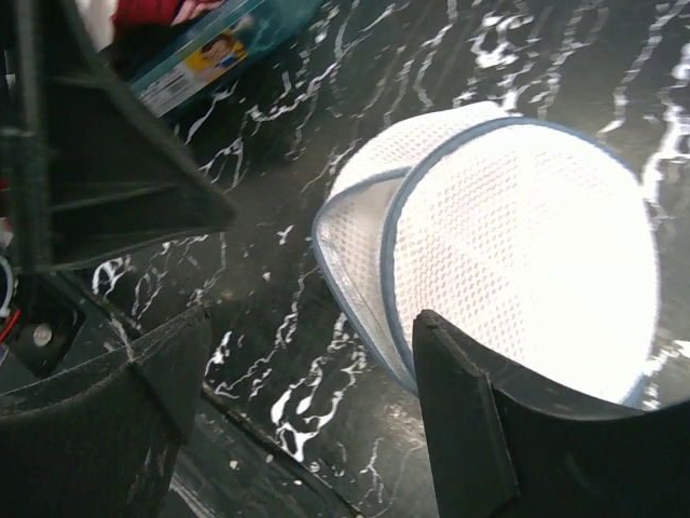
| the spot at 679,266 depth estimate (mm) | 280 |
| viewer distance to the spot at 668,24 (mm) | 304 |
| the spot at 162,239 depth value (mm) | 187 |
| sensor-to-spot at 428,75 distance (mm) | 346 |
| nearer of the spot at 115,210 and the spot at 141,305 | spot at 115,210 |
